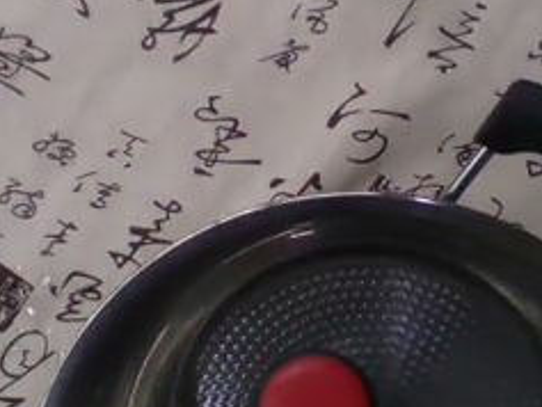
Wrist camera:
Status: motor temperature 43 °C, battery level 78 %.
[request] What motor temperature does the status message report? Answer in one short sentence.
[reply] The motor temperature is 43 °C.
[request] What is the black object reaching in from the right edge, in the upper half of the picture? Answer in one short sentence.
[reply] It is a black handle on a metal rod.
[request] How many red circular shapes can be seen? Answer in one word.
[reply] One
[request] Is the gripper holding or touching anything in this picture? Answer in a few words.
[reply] No gripper is visible.
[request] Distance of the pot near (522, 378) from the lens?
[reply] 49.1 centimeters
